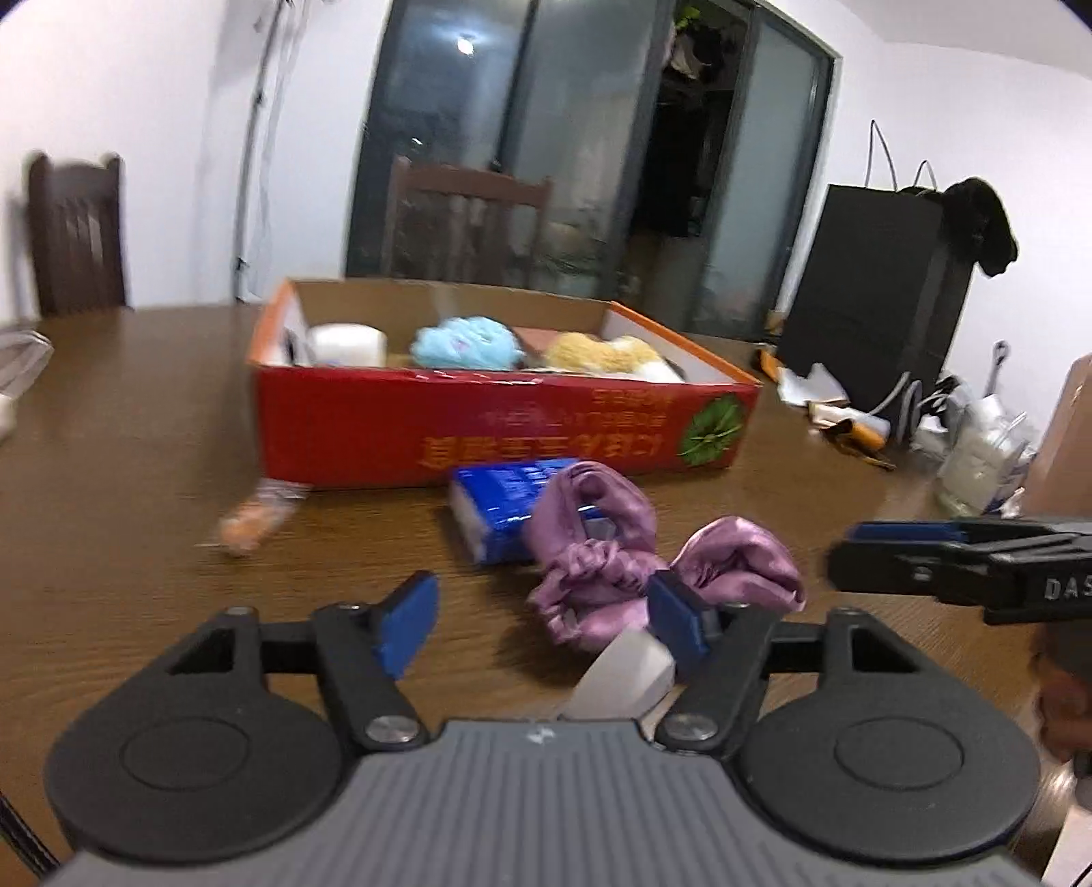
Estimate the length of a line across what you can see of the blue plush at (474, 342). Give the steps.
Actual span ≈ 8.7 cm
Endpoints: (414, 341), (517, 344)
Apparent span = √((517 - 414)² + (344 - 341)²) = 103 px
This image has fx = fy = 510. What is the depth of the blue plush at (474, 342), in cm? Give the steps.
Distance from the camera = focal length × actual span / apparent span = 510 × 8.7 / 103 = 43.1 cm
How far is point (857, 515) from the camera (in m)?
0.357
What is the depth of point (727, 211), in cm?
227.0
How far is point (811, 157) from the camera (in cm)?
220.5
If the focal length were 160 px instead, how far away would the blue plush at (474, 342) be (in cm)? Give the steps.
Distance from the camera = focal length × actual span / apparent span = 160 × 8.7 / 103 = 13.5 cm
